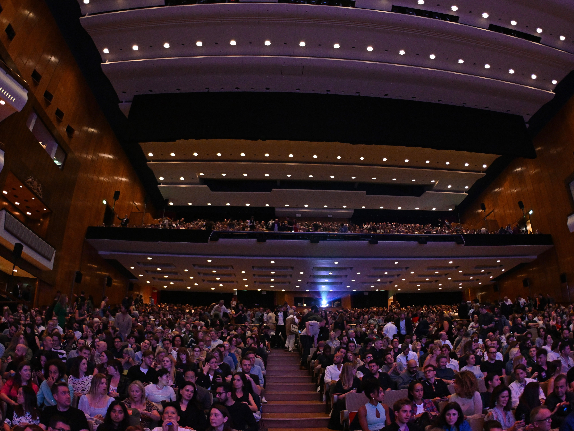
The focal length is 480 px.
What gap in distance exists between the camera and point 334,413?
5.98 m

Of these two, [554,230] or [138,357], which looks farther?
[554,230]

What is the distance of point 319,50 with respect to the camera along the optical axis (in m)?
17.4

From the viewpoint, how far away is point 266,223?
2759 cm

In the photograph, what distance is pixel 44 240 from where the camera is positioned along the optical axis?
53.7 ft

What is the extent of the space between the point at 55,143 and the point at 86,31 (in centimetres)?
405

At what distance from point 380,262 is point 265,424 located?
16.9 m

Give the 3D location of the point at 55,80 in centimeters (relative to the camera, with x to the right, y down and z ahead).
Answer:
(-792, -462, 1659)

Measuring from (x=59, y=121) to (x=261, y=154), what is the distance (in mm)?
9326

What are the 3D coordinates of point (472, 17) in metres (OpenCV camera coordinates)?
(6.29, -6.68, 16.26)

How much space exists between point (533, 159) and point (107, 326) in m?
19.7

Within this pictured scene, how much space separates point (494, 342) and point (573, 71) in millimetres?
15006

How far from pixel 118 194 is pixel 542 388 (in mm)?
20651

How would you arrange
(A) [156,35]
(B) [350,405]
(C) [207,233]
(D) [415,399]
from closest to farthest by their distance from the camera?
(D) [415,399] → (B) [350,405] → (A) [156,35] → (C) [207,233]

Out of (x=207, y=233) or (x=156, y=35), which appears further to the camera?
(x=207, y=233)

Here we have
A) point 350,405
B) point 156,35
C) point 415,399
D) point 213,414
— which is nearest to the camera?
point 213,414

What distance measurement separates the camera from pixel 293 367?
9.76 metres

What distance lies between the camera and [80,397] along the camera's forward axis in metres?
4.68

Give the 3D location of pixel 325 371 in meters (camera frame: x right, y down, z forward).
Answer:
(0.60, 2.40, 7.30)

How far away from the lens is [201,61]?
17653mm

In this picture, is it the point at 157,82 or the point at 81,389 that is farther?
the point at 157,82

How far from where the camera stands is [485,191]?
88.5 feet

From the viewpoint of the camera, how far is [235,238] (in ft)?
66.5
